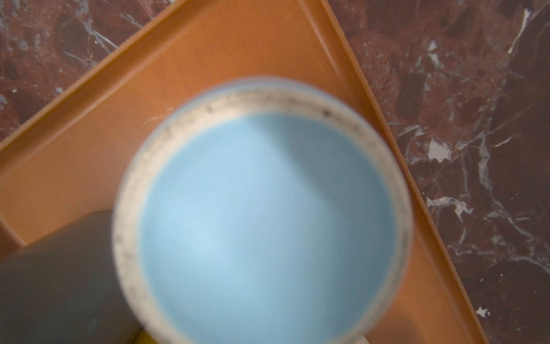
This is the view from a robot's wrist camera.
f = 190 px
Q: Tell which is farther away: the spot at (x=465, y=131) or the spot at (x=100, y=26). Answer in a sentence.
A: It would be the spot at (x=465, y=131).
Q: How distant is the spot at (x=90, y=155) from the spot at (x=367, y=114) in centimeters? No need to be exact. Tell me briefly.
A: About 19 centimetres.
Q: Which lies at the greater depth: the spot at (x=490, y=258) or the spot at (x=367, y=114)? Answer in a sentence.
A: That would be the spot at (x=490, y=258).
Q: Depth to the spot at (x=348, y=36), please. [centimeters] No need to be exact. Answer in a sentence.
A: The spot at (x=348, y=36) sits about 13 centimetres away.
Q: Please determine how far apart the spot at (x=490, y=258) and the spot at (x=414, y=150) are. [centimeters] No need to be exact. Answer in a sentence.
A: I'd say 12 centimetres.
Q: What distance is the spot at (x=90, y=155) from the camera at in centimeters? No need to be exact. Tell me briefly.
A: About 13 centimetres from the camera.
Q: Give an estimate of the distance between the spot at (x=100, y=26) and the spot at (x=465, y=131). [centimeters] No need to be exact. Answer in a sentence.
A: The distance is about 26 centimetres.
